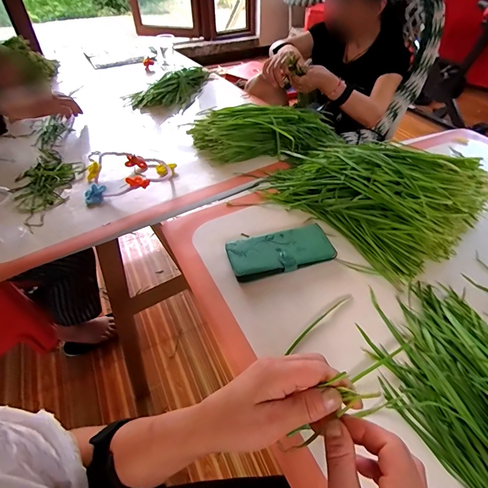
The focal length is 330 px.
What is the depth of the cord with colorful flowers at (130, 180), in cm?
68.2
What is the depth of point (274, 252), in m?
0.52
